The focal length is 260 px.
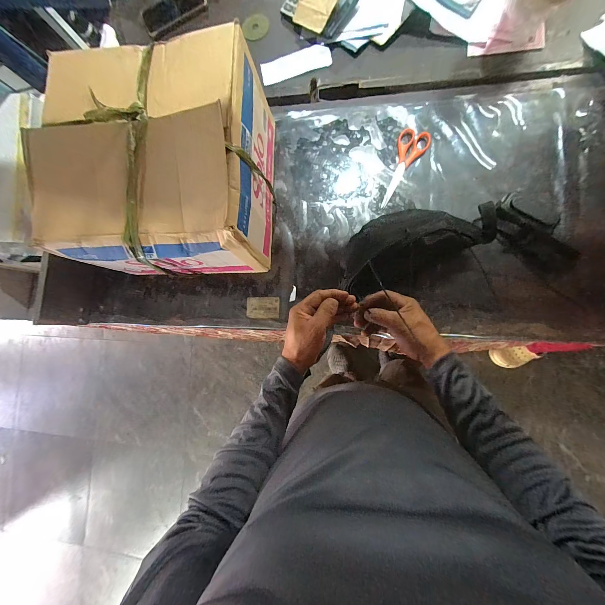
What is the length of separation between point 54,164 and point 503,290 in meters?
0.837

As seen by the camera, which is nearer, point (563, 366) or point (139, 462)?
point (563, 366)

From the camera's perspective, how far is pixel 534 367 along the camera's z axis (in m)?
1.210

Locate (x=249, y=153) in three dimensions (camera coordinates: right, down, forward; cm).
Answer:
(-9.2, -25.9, 45.4)

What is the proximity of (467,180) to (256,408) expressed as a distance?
2.006ft

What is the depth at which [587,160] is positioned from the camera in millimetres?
523

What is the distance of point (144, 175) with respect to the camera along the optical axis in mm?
431

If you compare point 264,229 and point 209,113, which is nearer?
point 209,113

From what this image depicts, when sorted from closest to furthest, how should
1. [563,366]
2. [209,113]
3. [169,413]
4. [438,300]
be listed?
[209,113]
[438,300]
[563,366]
[169,413]

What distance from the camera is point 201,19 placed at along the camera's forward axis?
2.262ft

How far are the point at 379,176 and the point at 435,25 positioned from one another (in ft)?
1.173

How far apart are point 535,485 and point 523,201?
49.3 centimetres

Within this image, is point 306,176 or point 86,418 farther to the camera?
point 86,418

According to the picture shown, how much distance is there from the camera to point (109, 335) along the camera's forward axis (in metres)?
1.599

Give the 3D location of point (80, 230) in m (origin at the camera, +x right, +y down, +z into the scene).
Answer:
(-0.369, -0.120, 0.434)

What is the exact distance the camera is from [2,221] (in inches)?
21.07

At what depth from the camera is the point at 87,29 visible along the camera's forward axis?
739 mm

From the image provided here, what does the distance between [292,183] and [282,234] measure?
0.122 m

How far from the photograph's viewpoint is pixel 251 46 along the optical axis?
2.156 feet

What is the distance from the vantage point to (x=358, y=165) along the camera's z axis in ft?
1.949

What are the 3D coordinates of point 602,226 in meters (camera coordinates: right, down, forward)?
(0.575, -0.147, 0.509)

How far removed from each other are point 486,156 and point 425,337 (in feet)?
1.448

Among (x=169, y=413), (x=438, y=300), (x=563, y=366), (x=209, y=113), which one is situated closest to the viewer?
(x=209, y=113)
